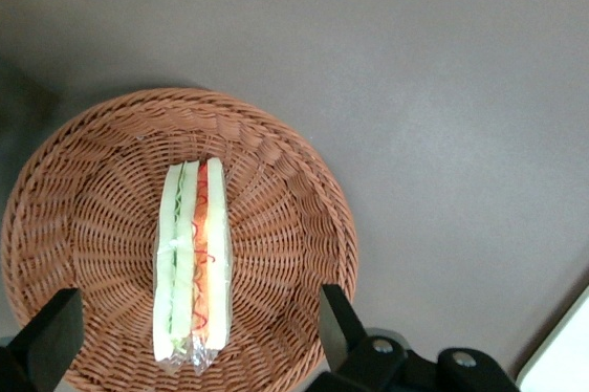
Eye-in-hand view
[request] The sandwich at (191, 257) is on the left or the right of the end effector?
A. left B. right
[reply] A
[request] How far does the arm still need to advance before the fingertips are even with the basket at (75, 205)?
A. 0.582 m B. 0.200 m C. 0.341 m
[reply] B
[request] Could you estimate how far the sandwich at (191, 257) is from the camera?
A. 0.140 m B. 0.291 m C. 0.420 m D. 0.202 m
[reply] B
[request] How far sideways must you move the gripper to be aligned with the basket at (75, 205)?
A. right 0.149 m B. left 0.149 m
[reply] B
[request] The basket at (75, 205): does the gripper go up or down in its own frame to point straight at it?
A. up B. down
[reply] B
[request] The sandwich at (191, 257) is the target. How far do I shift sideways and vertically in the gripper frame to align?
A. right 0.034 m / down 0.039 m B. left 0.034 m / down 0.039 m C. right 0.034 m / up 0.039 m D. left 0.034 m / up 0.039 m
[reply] B
